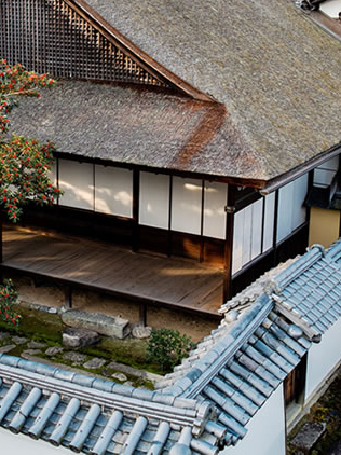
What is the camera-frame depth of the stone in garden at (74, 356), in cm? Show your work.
Edge pixels: (62, 354), (85, 360)
Actual size parallel to the image plane ≈ 33.6 cm
Apparent size = √((85 - 62)² + (360 - 354)²) = 24 px
Focal length ≈ 750 px
Depth = focal length · actual size / apparent size = 750 · 33.6 / 24 = 1050.0 cm
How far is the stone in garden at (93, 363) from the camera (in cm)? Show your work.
Edge pixels: (82, 365), (106, 360)
Actual size parallel to the image plane ≈ 33.6 cm
Apparent size = √((106 - 82)² + (365 - 360)²) = 25 px
Depth = focal length · actual size / apparent size = 750 · 33.6 / 25 = 1008.0 cm
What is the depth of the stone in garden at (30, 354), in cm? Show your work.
Edge pixels: (20, 353), (40, 353)
Actual size parallel to the image plane ≈ 28.4 cm
Apparent size = 40 - 20 = 20 px
Depth = focal length · actual size / apparent size = 750 · 28.4 / 20 = 1065.0 cm
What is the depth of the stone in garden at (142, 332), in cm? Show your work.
Edge pixels: (131, 331), (151, 331)
Actual size parallel to the image plane ≈ 30.9 cm
Apparent size = 151 - 131 = 20 px
Depth = focal length · actual size / apparent size = 750 · 30.9 / 20 = 1158.8 cm
